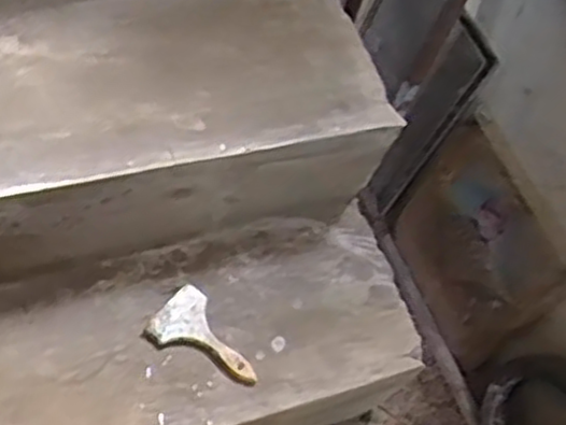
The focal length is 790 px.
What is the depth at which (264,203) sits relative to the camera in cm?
118.1

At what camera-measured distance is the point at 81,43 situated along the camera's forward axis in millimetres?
1089

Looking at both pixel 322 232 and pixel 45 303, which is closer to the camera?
pixel 45 303

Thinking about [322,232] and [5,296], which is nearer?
[5,296]

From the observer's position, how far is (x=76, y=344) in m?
1.08

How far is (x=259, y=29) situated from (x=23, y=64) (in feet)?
1.09

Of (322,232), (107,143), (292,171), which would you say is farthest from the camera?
(322,232)

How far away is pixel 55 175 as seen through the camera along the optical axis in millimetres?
955

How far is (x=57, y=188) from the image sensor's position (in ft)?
3.14

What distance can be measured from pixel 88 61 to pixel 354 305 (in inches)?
20.56

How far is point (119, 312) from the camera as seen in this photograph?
3.657 ft

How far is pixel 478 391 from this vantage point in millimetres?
2390

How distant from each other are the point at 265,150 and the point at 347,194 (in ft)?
0.75

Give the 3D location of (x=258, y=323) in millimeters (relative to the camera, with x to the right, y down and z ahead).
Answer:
(-36, 161, 1149)

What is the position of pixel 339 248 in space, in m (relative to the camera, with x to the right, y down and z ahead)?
(0.087, 0.056, 1.252)

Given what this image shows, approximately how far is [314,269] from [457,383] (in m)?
1.37

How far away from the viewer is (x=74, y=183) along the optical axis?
3.142ft

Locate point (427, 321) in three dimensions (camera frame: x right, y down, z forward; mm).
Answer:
(440, 334, 2472)

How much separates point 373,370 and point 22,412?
49.3 centimetres

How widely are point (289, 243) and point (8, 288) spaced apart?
0.43m

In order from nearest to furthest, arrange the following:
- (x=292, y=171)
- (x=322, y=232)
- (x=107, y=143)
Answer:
(x=107, y=143) < (x=292, y=171) < (x=322, y=232)

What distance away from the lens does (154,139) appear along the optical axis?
1032mm

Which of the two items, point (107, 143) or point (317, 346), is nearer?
point (107, 143)
